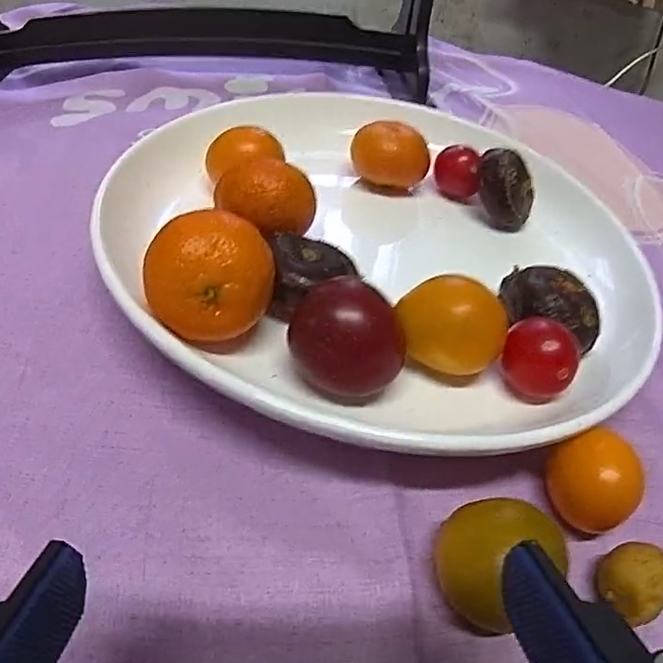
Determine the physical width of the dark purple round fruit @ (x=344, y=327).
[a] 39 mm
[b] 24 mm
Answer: [a] 39 mm
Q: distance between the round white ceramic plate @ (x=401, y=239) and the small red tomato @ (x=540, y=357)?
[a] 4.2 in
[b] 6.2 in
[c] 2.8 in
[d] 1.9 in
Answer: [a] 4.2 in
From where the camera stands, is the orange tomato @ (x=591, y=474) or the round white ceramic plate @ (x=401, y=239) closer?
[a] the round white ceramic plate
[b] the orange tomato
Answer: [b] the orange tomato
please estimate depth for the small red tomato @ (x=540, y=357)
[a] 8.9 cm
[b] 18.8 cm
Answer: [b] 18.8 cm
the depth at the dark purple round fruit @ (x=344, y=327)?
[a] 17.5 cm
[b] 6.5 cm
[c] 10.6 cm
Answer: [a] 17.5 cm
